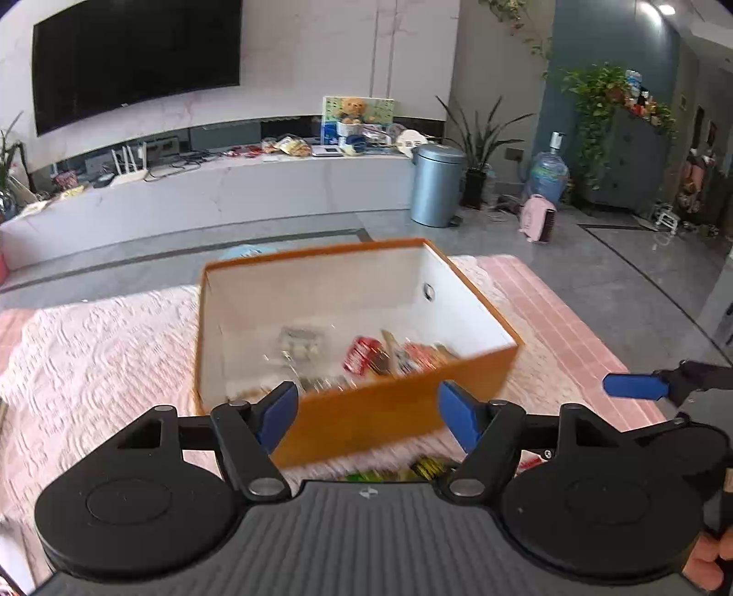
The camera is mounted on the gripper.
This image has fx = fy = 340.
Prompt: Between the spot at (227, 106) and the spot at (409, 507), what's closest to the camera? Reply in plain English.
Response: Weighing the spot at (227, 106) against the spot at (409, 507) for camera distance, the nearer is the spot at (409, 507).

Prompt: Find out if the spot at (585, 236) is farther than 0.9 m from the camera
True or false?
Response: True

Prompt: distance from camera to the spot at (619, 118)? (in m) Reply in plain English.
Response: From the viewpoint of this photo, the spot at (619, 118) is 1.79 m away.

